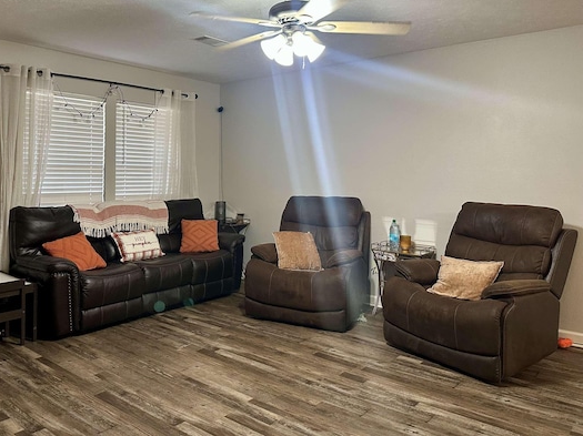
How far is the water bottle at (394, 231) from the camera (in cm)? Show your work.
Edges: (394, 219), (394, 248)
Real span ≈ 28.3 cm
Span in pixels = 248 − 219 = 29 px
Focal length ≈ 500 px
Depth = focal length × real span / span in pixels = 500 × 28.3 / 29 = 487.9 cm
